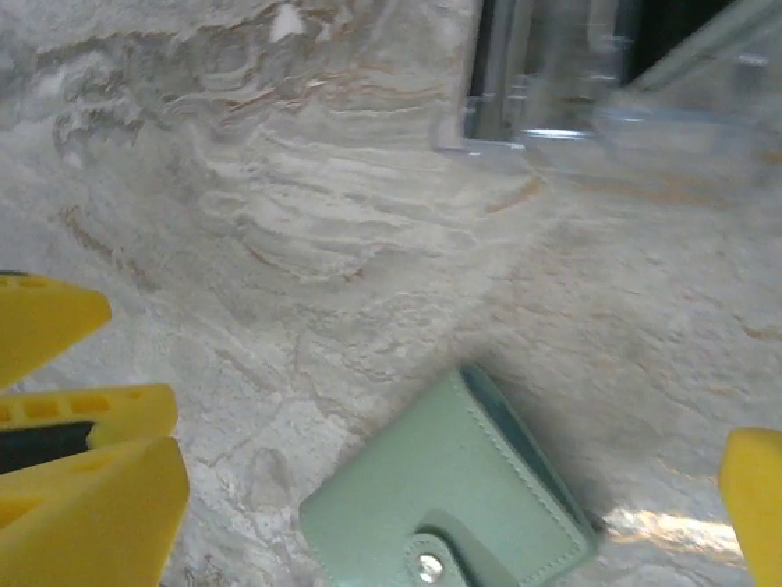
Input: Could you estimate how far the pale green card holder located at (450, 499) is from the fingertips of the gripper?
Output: 0.104 m in a straight line.
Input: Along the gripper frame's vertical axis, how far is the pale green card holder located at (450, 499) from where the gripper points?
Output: It's 0.084 m down in the gripper's frame.
